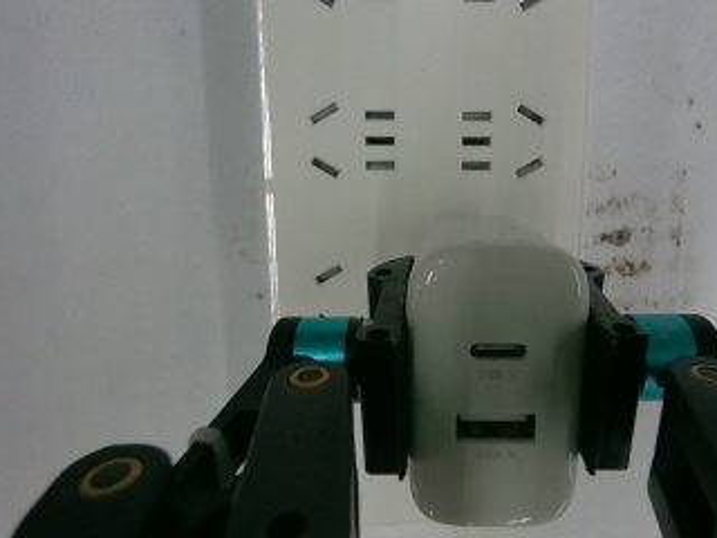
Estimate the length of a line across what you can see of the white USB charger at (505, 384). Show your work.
Actual size: about 2.9 cm
Edge pixels: (413, 384), (579, 384)
Size in pixels = 579 - 413 = 166 px
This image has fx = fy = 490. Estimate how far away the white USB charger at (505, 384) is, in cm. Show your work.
Depth = focal length * actual size / size in pixels = 490 * 2.9 / 166 = 8.6 cm
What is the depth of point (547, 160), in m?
0.129
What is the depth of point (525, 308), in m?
0.080
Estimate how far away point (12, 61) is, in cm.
14.5
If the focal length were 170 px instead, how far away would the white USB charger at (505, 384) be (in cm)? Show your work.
Depth = focal length * actual size / size in pixels = 170 * 2.9 / 166 = 3.0 cm
